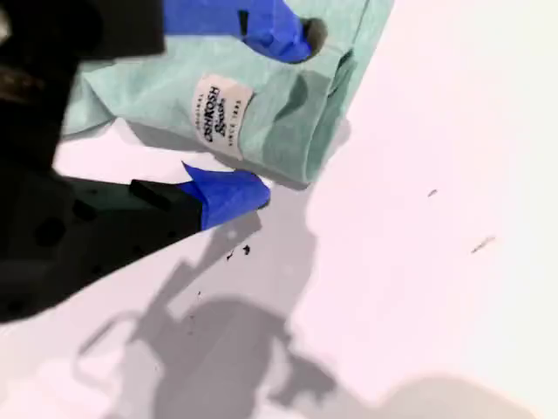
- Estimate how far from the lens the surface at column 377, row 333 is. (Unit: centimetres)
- Around 10.9 cm
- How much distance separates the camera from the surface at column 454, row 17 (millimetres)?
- Around 130 mm
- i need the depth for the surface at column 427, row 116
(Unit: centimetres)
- Around 12.4 cm
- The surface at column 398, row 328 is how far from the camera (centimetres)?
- Around 10.7 cm
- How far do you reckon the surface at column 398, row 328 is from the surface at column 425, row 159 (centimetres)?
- Around 5.7 cm
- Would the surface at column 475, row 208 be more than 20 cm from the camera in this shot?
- No
